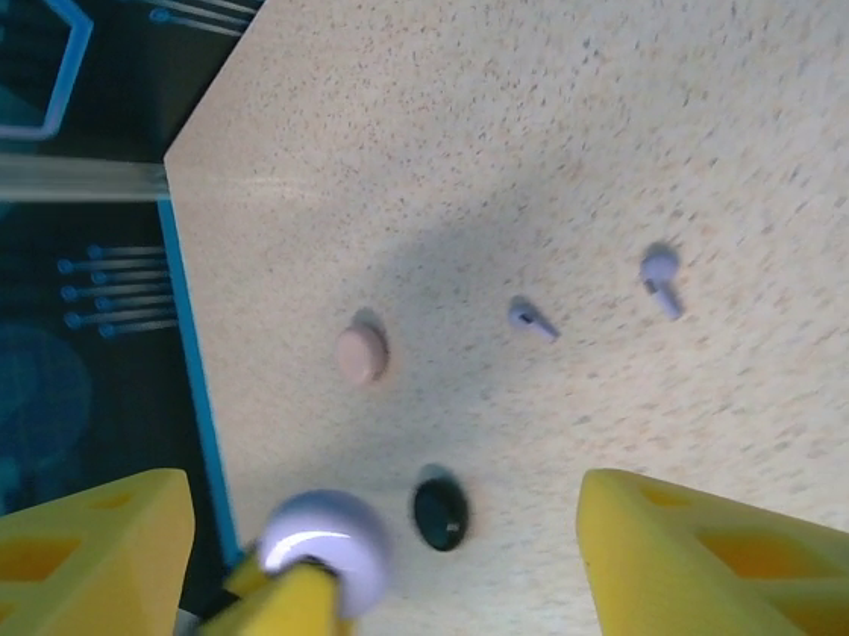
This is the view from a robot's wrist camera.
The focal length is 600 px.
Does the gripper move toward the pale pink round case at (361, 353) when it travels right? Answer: No.
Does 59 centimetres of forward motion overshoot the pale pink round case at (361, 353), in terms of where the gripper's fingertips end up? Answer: Yes.
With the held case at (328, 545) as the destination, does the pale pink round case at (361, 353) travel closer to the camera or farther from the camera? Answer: Closer.
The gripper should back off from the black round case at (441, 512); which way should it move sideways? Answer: Left.
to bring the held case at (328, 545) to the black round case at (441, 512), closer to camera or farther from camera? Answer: Farther.
